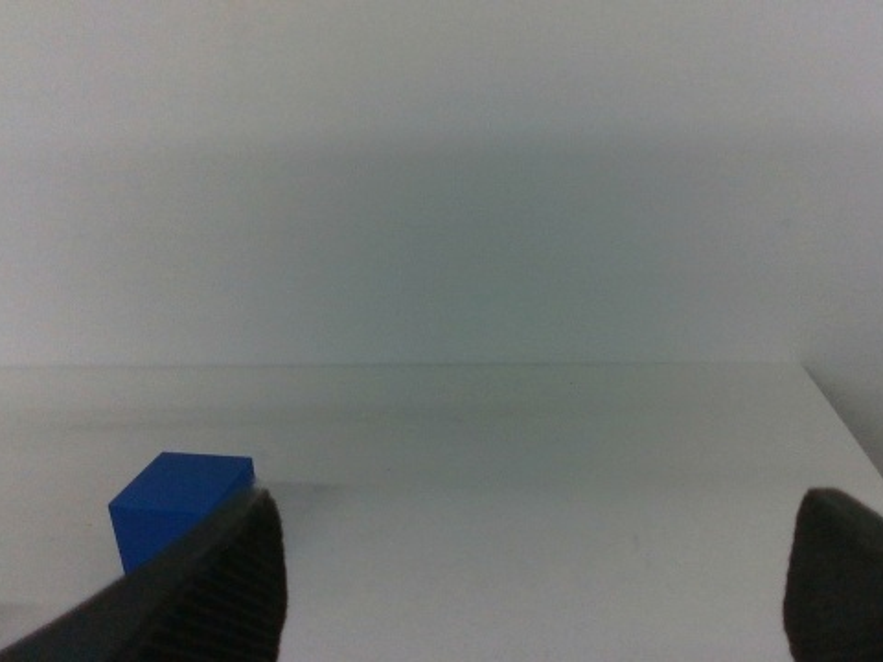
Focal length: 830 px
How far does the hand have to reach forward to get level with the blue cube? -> 9.2 inches.
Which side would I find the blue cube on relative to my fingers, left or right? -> Left.
